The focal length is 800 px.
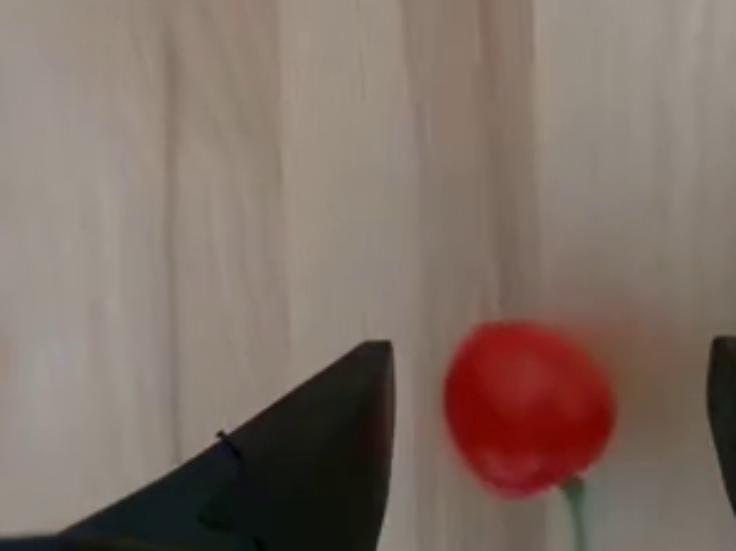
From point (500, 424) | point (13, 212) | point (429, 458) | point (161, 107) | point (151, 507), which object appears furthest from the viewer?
point (13, 212)

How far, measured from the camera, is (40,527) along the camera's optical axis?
0.586ft

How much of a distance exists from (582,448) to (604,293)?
2.4 centimetres

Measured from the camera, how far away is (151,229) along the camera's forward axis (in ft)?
0.527

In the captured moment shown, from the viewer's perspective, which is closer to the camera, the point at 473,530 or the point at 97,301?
the point at 473,530

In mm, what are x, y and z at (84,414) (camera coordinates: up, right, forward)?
(-28, -56, 171)

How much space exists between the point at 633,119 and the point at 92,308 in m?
0.113

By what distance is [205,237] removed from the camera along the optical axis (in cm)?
15.5

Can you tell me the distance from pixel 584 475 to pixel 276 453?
6.6cm

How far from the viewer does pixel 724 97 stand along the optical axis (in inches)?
4.27

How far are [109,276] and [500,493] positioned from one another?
3.59 inches

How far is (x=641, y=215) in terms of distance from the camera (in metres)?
0.115

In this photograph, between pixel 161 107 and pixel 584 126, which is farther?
pixel 161 107

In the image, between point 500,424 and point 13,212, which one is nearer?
point 500,424

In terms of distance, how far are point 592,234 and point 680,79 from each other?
0.027 meters

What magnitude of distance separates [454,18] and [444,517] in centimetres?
8.3

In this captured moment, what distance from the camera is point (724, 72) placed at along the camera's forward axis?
108mm

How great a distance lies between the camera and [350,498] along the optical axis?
0.273ft

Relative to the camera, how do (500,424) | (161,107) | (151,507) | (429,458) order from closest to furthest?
(151,507) < (500,424) < (429,458) < (161,107)

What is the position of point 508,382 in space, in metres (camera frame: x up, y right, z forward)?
(-0.015, 0.020, 0.113)

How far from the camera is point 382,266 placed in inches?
5.39

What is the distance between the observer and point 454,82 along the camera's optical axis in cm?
12.9

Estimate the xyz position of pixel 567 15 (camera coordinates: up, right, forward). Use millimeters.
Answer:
(40, 31, 119)
